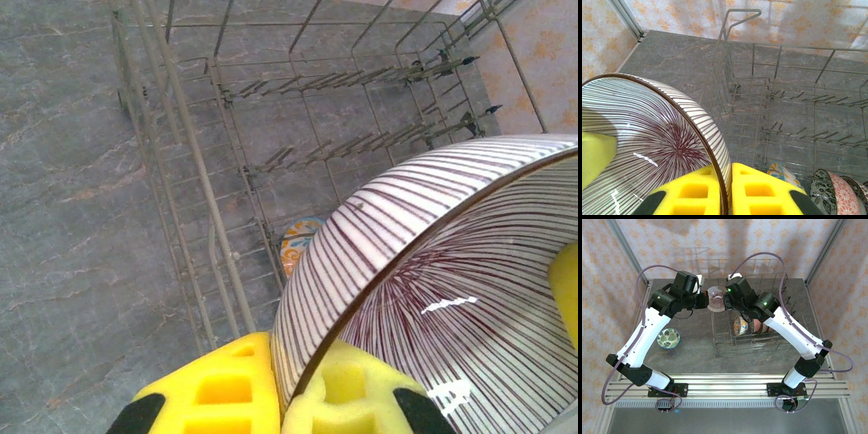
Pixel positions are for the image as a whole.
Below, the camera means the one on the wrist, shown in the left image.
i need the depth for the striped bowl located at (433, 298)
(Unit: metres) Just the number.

0.132

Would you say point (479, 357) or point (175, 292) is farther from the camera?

point (175, 292)

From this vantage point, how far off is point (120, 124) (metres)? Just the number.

0.424

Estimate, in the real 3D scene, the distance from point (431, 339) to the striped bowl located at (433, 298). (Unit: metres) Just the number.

0.015

